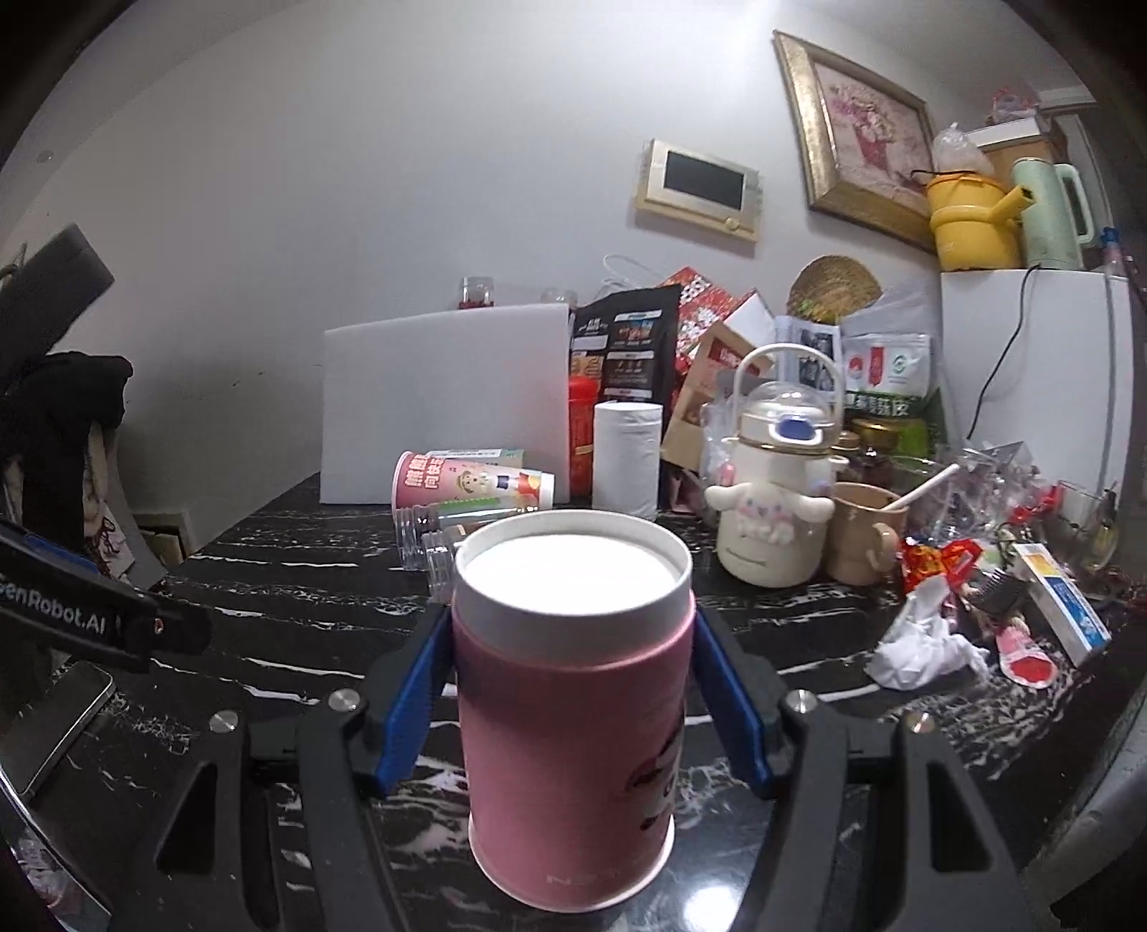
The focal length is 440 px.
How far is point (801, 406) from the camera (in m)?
0.308
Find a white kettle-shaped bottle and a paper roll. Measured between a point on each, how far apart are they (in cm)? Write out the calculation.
White kettle-shaped bottle: pixel (778, 506), depth ≈ 29.9 cm
Paper roll: pixel (627, 429), depth ≈ 44.6 cm
Offset in the image plane ≈ 12.2 cm
Depth offset = 44.6 − 29.9 = 14.7 cm
Straight-line distance = √(offset in the image plane² + depth offset²) = √(12.2² + 14.7²) = 19.1 cm
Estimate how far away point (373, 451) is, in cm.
54.9
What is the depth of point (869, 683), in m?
0.220
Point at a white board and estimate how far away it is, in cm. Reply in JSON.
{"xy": [484, 376], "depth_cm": 52.4}
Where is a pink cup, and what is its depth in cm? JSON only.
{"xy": [571, 606], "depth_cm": 8.5}
